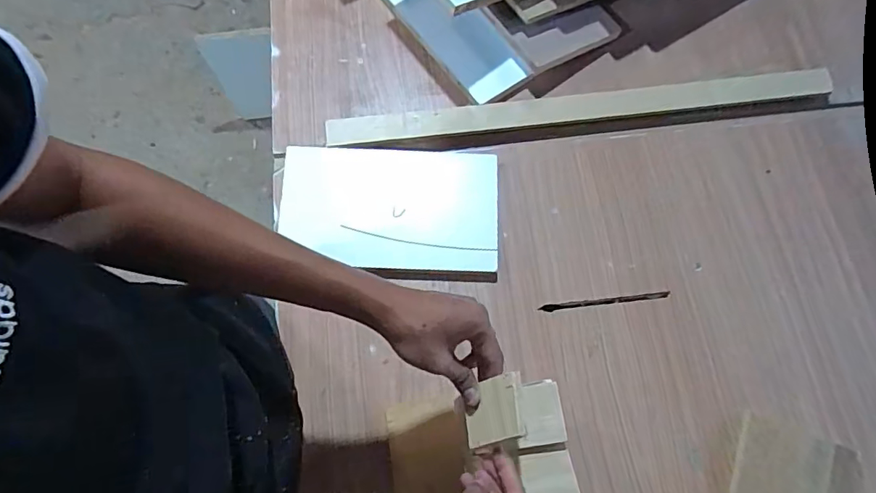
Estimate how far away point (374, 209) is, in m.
0.672
